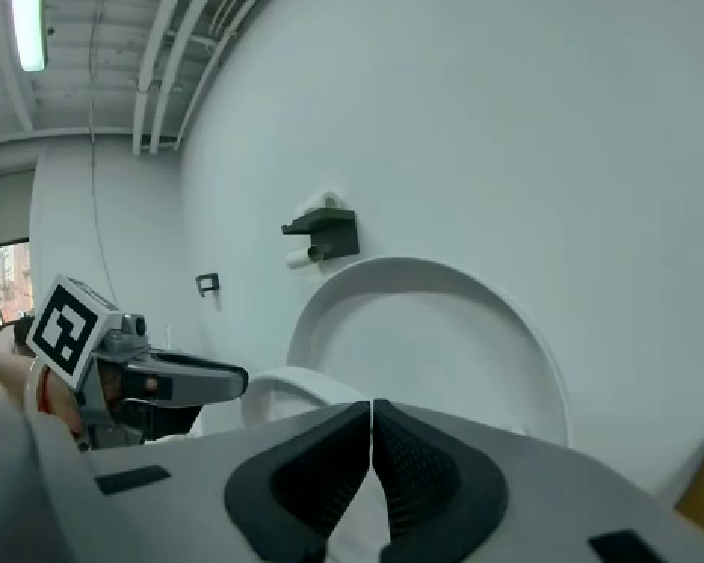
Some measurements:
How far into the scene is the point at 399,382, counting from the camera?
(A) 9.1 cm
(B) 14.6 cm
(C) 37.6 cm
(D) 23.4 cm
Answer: (D)
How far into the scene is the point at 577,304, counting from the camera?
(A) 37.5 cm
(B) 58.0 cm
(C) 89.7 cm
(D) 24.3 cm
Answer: (D)
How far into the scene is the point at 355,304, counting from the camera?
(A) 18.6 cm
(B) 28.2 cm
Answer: (B)
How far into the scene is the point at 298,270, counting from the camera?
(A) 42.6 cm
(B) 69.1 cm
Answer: (B)
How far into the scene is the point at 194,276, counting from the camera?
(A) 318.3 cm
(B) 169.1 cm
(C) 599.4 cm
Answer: (B)
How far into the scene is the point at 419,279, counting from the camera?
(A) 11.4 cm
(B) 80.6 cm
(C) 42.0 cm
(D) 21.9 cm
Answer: (D)
